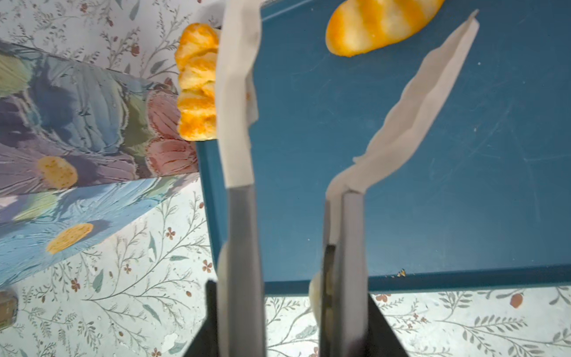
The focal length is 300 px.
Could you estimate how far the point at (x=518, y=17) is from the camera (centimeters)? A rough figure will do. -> Estimated at 21 cm.
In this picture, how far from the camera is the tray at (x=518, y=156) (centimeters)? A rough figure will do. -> Roughly 22 cm.
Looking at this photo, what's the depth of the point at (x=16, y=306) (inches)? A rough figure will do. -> Estimated at 20 in.
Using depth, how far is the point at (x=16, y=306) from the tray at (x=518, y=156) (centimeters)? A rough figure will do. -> Just about 70 cm.
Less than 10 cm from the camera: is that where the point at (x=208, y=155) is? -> No
